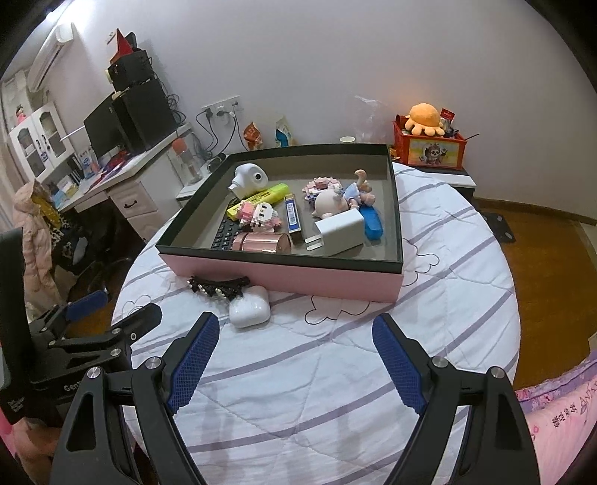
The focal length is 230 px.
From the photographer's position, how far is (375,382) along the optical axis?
0.532 ft

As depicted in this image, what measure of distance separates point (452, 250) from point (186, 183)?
1.270 metres

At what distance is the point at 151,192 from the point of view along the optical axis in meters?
0.923

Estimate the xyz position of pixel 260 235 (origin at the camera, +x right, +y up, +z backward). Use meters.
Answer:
(-0.035, 0.021, -0.236)

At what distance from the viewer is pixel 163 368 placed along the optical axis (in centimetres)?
6.8

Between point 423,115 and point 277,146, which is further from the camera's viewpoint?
point 277,146

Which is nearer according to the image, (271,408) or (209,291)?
(271,408)

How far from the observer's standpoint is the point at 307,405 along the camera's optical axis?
0.162 m

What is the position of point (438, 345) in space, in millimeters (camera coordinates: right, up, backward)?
(130, -80, -166)

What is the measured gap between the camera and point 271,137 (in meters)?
1.151

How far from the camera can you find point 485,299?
0.577ft

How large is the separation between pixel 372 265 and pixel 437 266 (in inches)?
4.00

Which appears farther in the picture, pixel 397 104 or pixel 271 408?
pixel 397 104

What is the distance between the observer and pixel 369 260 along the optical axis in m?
0.176

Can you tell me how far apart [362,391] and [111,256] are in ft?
6.373

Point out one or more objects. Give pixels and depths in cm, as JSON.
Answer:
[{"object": "orange plush", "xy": [425, 117], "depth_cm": 74.1}, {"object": "copper cylinder", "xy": [261, 243], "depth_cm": 22.9}, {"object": "white charger", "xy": [341, 231], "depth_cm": 23.3}, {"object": "black flowered hair clip", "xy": [218, 286], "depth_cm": 24.1}, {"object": "white earbud case", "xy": [250, 306], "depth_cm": 22.1}]

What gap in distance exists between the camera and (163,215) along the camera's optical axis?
101.1cm

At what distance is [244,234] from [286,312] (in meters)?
0.093
